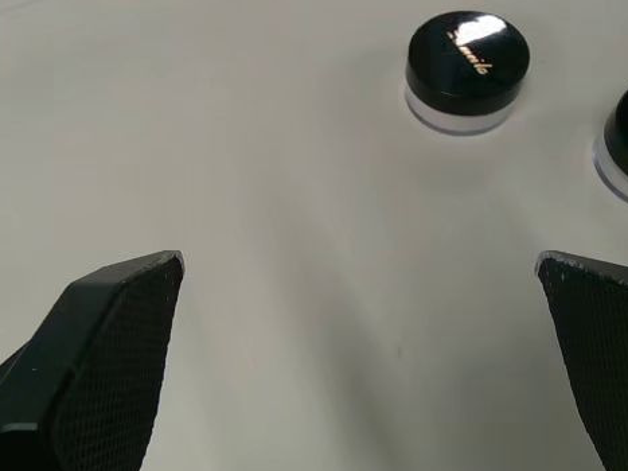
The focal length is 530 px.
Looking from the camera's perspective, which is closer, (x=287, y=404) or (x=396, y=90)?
(x=287, y=404)

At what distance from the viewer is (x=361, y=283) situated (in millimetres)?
207

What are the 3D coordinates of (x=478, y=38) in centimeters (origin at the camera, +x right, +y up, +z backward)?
(7.1, 8.6, -22.8)

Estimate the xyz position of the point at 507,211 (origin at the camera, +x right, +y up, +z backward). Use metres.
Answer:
(0.078, 0.010, -0.213)

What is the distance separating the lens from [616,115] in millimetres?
204

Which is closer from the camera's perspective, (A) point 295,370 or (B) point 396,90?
(A) point 295,370

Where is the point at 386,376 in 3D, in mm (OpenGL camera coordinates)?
(26, -50, -189)

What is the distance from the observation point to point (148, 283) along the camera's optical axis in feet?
0.268

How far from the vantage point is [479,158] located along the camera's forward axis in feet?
0.746

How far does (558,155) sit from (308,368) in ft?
0.450

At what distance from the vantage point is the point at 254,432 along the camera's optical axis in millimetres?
182

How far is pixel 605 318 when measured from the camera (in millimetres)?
79

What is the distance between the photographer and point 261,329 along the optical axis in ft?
0.666

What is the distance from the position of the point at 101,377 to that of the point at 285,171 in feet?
0.581

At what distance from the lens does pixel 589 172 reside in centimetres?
21.7

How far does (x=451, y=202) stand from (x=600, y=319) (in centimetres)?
14.2

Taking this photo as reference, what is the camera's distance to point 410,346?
0.193m

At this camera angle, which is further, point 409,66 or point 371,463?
point 409,66

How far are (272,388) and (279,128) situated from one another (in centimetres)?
11.8

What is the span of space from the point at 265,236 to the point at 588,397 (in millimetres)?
155

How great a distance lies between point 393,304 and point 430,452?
54 mm
